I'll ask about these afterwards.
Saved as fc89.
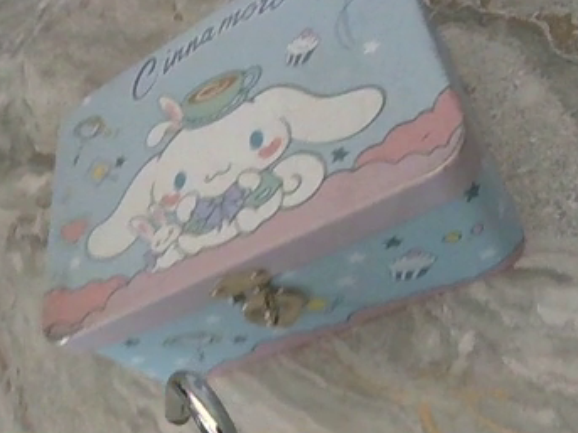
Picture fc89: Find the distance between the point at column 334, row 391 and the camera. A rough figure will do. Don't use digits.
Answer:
Ten inches.
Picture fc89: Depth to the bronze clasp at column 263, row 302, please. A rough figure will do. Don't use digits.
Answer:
Nine inches.
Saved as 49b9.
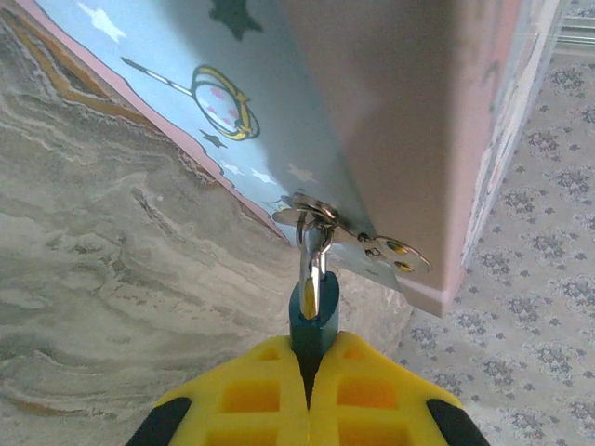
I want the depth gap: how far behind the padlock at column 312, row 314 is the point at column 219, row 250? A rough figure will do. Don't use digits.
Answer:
Two inches.
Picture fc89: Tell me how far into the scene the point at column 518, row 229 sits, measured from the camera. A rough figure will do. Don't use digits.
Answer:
Ten inches.
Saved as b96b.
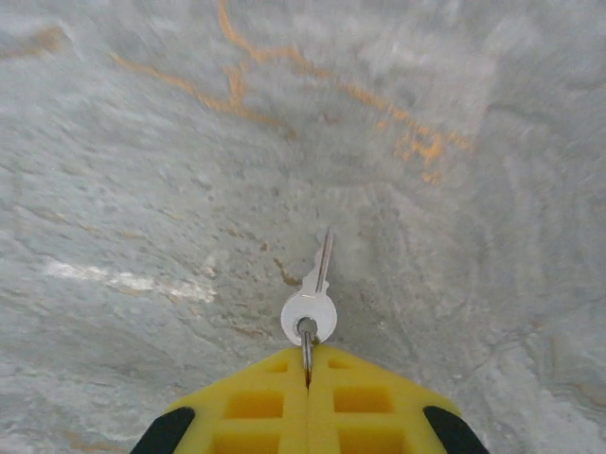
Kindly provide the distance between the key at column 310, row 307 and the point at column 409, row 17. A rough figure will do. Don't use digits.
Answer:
Three inches.
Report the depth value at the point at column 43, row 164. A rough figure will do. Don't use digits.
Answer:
Four inches.
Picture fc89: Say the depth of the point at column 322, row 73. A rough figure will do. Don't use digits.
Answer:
Nine inches.
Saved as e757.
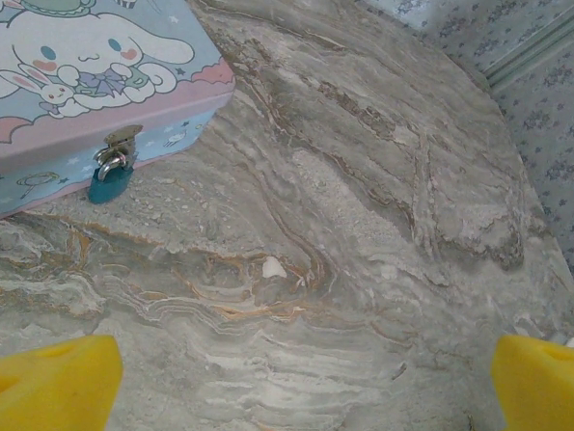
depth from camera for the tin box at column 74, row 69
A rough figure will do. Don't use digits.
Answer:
Eight inches.
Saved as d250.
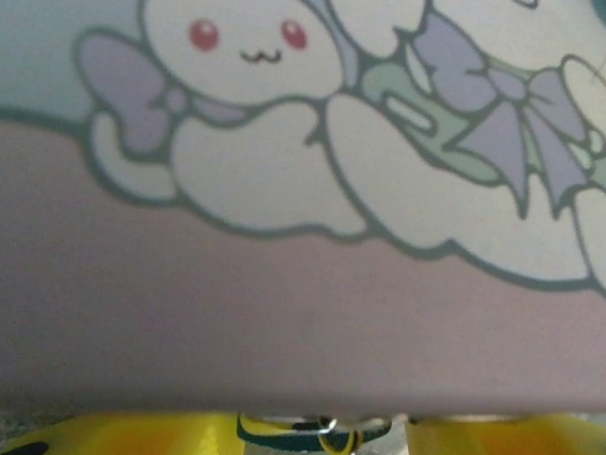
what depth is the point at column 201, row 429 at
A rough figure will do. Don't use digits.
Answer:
Three inches.
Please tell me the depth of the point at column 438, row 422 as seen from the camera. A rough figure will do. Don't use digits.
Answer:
Three inches.
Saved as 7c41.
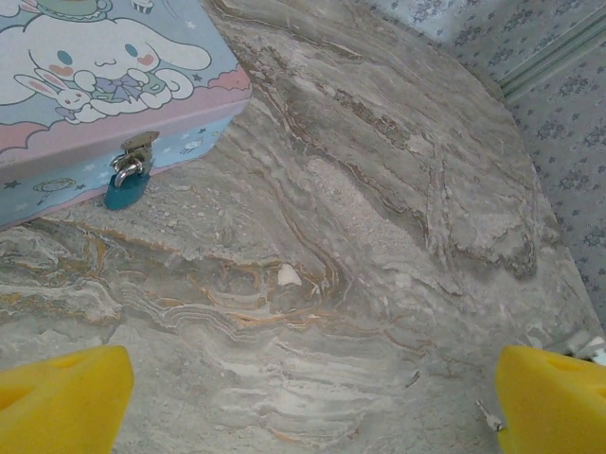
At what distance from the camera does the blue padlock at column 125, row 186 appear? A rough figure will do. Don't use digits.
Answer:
Nine inches.
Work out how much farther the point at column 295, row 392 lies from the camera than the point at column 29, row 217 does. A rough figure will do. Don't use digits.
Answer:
Two inches.
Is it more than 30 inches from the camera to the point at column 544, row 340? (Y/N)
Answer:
N.
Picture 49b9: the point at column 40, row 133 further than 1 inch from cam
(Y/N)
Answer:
Y.
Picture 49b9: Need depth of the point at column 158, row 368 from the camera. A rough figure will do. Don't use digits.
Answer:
Five inches.
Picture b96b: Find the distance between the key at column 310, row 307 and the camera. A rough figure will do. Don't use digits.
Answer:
Four inches.
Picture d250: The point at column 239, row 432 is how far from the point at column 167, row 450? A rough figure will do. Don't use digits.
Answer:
One inch.
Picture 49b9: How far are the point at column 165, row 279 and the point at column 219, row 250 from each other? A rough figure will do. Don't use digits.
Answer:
One inch.
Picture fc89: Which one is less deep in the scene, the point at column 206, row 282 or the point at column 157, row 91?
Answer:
The point at column 206, row 282.
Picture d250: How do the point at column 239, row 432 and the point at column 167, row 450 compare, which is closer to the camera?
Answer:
The point at column 167, row 450.
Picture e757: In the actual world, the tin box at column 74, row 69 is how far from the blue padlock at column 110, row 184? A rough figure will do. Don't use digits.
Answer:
Three inches.
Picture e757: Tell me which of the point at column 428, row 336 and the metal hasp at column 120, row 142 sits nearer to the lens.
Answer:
The metal hasp at column 120, row 142.
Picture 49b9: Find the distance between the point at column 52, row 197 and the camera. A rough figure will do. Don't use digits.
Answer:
Three inches.
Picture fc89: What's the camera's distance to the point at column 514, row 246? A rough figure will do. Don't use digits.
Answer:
Nine inches.
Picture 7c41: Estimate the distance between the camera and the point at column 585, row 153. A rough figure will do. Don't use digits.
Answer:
Twenty-seven inches.
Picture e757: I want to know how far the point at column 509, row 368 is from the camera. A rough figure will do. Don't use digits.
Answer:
Three inches.
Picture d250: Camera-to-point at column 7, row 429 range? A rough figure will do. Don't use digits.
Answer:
Three inches.
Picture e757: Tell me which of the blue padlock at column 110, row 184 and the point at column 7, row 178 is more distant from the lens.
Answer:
The blue padlock at column 110, row 184.
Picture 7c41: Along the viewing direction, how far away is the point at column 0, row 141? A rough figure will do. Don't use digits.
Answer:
Six inches.
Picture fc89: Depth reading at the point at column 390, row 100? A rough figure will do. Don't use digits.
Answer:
Eight inches.
